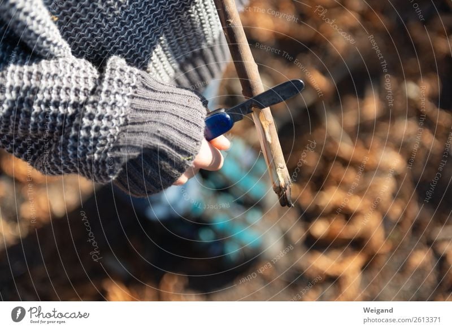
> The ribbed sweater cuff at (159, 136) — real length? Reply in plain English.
The length of the ribbed sweater cuff at (159, 136) is about 9.2 cm.
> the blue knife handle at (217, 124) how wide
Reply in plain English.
To fit around the blue knife handle at (217, 124), the fingers should spread 2.0 cm.
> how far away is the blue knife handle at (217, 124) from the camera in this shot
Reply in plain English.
Along the camera's viewing axis, the blue knife handle at (217, 124) is 46.8 cm out.
